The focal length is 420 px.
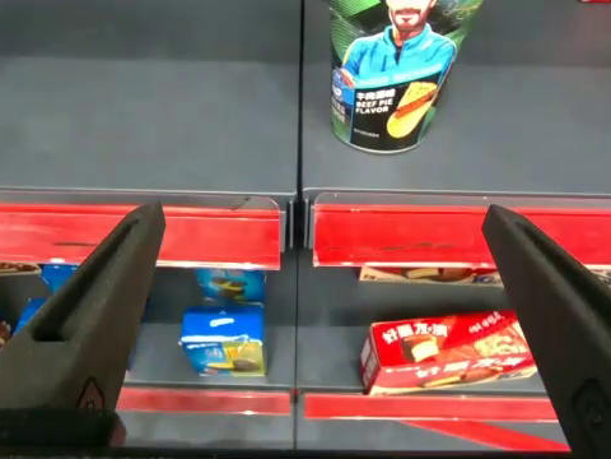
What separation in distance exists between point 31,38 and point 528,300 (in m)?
0.404

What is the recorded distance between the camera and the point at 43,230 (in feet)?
0.820

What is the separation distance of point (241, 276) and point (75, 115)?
1.026ft

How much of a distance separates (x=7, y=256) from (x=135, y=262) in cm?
21.9

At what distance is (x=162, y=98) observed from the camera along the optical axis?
0.979 feet

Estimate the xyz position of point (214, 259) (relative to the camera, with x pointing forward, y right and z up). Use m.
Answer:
(0.258, -0.057, -0.018)

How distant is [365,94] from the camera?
23.7 cm

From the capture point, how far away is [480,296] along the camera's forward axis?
629 mm

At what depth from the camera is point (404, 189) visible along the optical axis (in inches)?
10.05

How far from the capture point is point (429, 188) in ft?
0.839

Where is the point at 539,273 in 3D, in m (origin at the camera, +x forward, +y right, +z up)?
(0.097, 0.053, -0.010)

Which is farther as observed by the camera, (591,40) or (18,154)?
(591,40)

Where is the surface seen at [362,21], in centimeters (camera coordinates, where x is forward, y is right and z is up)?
(20.8, 2.8, 10.4)

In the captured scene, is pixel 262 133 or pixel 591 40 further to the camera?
pixel 591 40

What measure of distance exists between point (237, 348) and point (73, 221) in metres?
0.291

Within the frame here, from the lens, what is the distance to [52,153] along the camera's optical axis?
266 millimetres

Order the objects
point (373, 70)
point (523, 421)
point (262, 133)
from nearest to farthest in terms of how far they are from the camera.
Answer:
point (373, 70), point (262, 133), point (523, 421)

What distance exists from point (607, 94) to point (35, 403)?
0.382m

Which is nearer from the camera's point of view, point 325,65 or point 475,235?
point 475,235

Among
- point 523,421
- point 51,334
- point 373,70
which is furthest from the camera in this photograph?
point 523,421

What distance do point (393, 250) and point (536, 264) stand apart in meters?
0.162

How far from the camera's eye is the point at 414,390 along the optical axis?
562 mm

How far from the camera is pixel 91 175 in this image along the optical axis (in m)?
0.257
